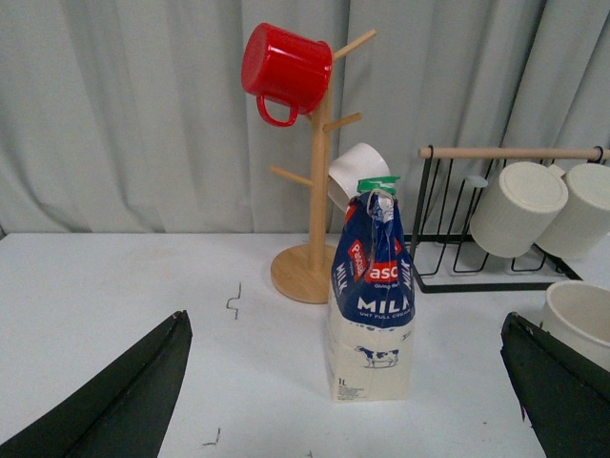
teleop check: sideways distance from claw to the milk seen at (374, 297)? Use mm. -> right by 45 mm
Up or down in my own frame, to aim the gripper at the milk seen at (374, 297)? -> down
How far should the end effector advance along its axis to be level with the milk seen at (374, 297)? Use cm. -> 15.4 cm
